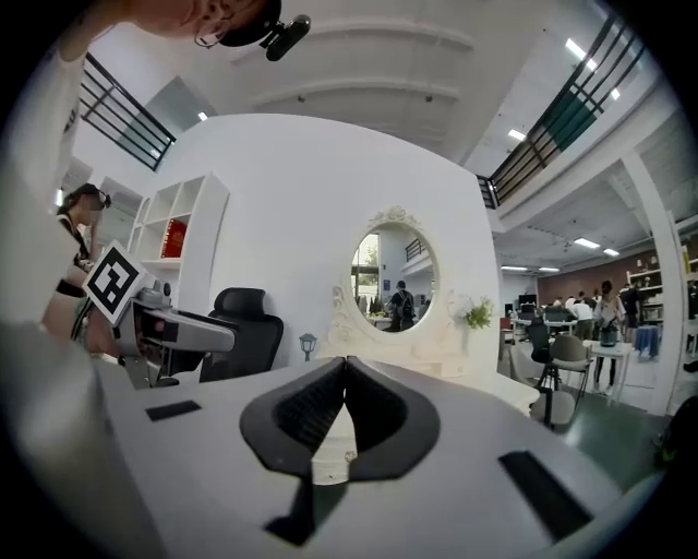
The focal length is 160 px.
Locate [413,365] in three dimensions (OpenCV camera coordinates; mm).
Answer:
(311, 439, 731)

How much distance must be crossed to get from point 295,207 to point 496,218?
3.695m

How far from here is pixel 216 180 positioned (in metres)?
0.914

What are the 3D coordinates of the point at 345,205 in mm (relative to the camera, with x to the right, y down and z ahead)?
(-37, -444, 986)

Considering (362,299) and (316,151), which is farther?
(316,151)

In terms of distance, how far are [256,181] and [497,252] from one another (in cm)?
512.3

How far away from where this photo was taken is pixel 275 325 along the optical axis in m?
0.805

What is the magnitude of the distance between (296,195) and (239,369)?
1.111 meters

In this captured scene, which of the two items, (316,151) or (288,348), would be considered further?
(316,151)

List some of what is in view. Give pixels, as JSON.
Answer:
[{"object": "table", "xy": [458, 355]}]

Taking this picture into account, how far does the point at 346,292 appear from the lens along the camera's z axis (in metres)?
0.808

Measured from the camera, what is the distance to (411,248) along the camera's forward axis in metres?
0.931

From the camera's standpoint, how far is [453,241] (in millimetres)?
898

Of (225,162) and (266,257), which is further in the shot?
(225,162)

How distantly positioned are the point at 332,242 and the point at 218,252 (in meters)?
0.843

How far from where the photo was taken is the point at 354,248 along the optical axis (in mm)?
844

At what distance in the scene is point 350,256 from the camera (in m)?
0.839

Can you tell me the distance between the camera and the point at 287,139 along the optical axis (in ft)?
3.840
